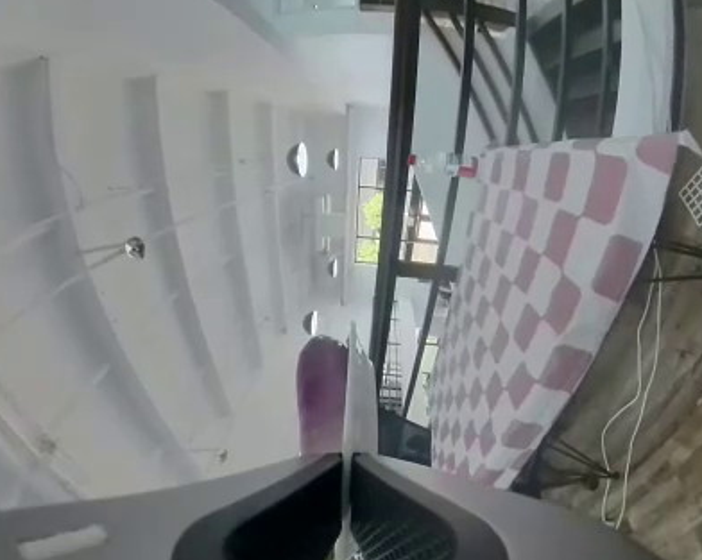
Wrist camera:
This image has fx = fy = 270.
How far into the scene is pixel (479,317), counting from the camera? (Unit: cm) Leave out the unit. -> 73.4
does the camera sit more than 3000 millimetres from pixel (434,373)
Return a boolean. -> false
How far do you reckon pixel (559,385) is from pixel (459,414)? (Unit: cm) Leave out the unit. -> 45.5
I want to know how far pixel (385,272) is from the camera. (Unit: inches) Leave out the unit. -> 43.8
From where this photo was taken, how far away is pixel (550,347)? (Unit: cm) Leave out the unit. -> 38.2
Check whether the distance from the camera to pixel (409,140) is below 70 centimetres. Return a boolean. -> false
